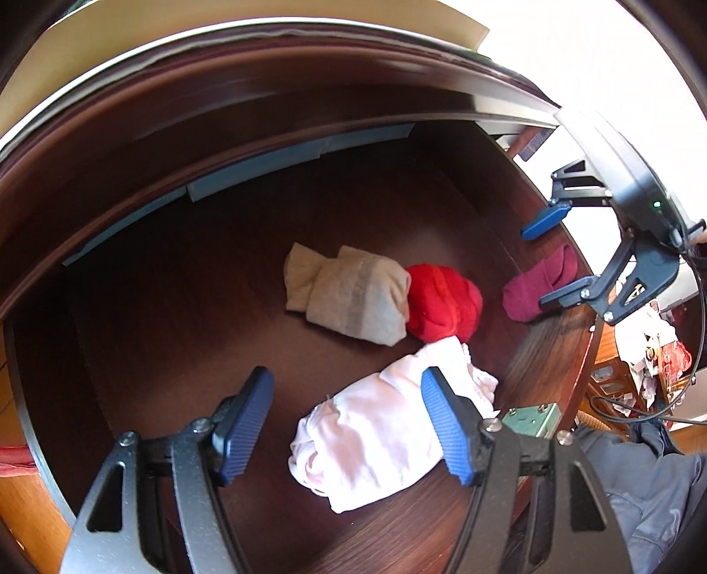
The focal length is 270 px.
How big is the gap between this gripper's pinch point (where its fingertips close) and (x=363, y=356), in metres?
0.077

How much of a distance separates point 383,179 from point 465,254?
0.122 m

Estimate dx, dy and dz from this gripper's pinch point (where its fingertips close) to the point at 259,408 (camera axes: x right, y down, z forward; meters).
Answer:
(-0.036, 0.009, -0.028)

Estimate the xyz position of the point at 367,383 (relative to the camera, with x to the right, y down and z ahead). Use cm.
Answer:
(1.5, 5.6, 18.2)

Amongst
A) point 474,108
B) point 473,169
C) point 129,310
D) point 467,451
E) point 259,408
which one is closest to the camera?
point 467,451

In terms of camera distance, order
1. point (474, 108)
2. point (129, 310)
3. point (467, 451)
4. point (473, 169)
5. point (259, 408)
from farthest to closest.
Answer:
point (473, 169) → point (129, 310) → point (474, 108) → point (259, 408) → point (467, 451)

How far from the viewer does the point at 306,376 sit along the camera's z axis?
7.47 inches

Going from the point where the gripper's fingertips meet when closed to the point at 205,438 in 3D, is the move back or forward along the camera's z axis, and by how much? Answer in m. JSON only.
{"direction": "back", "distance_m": 0.062}

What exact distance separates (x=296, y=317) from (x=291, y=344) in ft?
0.069

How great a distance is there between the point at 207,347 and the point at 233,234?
0.315ft

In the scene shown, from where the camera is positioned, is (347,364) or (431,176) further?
(431,176)

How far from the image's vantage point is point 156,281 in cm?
17.8

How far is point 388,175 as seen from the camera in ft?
0.927

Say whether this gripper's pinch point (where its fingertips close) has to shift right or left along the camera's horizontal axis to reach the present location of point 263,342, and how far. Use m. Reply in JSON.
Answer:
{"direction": "left", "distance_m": 0.060}

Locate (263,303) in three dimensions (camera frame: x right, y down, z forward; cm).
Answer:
(-6.3, 0.1, 19.9)

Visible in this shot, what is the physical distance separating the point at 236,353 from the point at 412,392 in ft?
0.417

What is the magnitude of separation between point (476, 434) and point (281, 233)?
20.5 cm

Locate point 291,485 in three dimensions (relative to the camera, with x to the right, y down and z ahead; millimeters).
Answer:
(-39, 129, 158)

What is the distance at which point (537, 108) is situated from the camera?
6.93 inches

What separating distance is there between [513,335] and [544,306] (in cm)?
5.5

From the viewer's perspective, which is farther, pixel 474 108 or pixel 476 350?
pixel 476 350

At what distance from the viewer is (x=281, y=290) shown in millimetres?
206

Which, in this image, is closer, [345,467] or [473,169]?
[345,467]

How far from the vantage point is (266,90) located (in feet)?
0.198

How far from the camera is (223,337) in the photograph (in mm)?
182

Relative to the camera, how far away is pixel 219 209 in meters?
0.213

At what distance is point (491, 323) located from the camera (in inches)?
9.91
